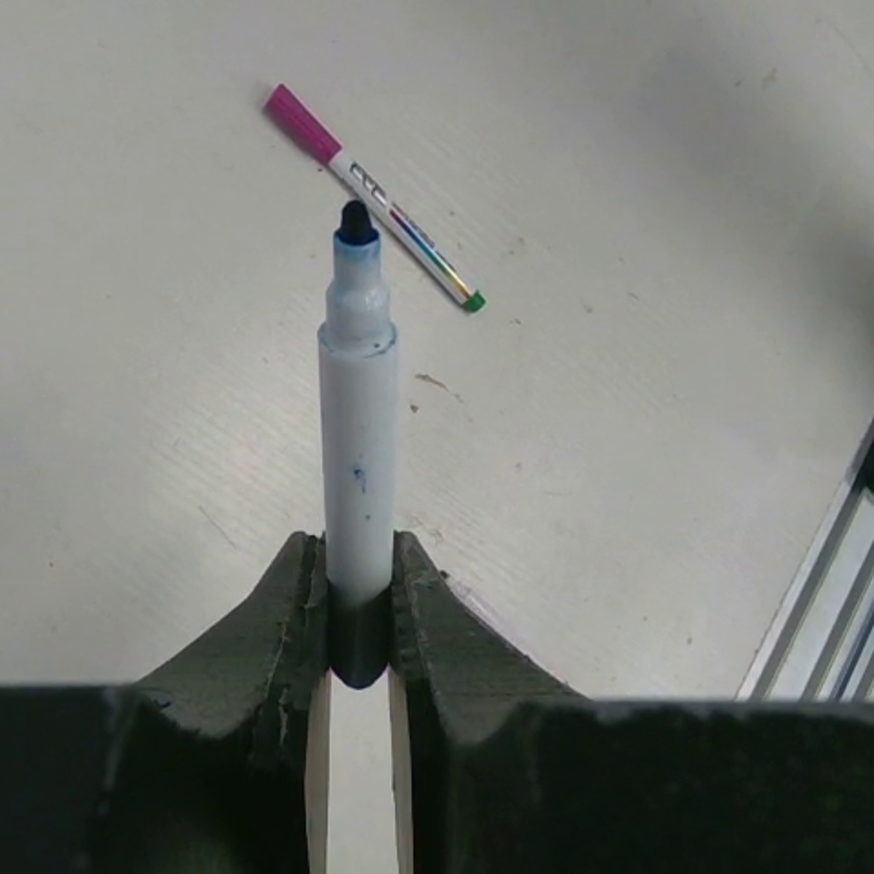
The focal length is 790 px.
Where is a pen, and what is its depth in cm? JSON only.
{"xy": [283, 108], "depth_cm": 36.0}
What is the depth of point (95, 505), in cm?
32.8
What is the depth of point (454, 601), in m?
0.104
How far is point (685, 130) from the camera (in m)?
0.437
